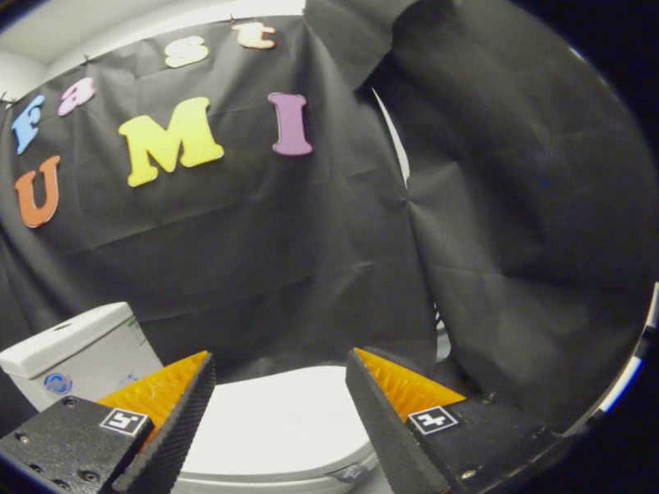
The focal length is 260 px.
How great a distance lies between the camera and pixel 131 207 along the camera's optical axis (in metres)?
0.77

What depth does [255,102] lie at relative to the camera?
2.787ft

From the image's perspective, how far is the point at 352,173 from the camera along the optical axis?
0.98 meters

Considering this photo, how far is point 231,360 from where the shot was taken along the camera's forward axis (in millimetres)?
1019

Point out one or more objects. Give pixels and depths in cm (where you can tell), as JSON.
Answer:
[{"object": "closed toilet lid", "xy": [277, 432]}, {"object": "tank", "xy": [80, 354], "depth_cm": 23.5}]

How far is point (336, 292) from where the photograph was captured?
1068mm

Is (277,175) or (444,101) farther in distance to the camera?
(277,175)

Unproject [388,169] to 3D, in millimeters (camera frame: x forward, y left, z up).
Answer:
(934, -229, 330)

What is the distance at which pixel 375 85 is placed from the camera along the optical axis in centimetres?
76.3

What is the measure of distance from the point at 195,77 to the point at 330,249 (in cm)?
101.2

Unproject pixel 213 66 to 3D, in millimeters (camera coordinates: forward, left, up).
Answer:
(763, 434, 887)

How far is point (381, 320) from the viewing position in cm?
109.4

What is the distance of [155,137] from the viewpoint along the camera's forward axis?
75.1cm

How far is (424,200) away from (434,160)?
183mm

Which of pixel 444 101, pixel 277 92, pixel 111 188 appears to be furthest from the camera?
pixel 277 92

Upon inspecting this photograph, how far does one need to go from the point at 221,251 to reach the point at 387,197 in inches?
26.18

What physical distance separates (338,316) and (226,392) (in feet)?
2.09
